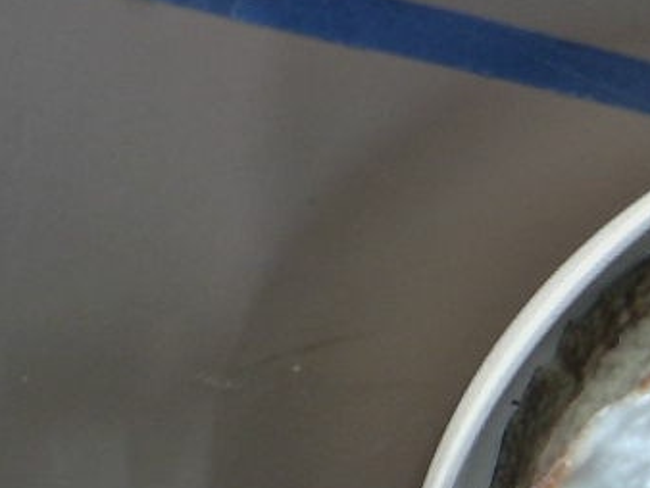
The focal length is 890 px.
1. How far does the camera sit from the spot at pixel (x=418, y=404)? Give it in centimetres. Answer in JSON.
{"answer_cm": 18.5}
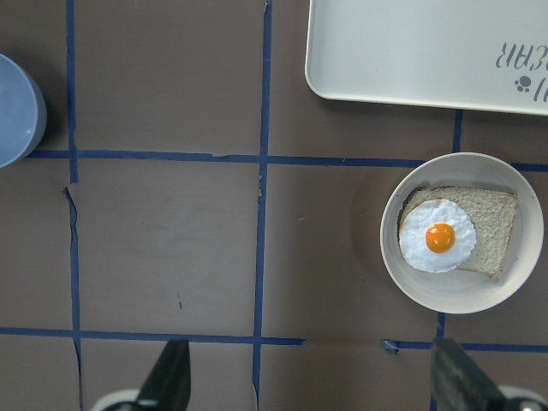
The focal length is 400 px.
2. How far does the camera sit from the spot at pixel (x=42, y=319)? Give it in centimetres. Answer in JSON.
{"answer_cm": 52.8}
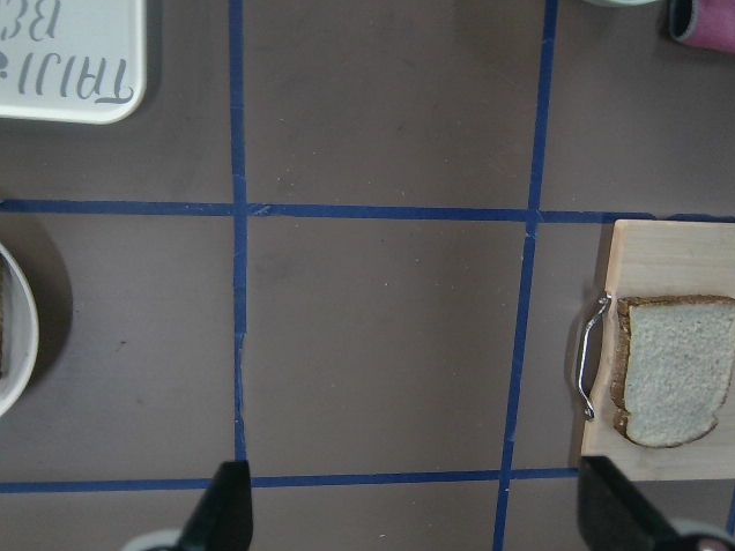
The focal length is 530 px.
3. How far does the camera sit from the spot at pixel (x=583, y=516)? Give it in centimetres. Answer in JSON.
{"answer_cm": 14.2}
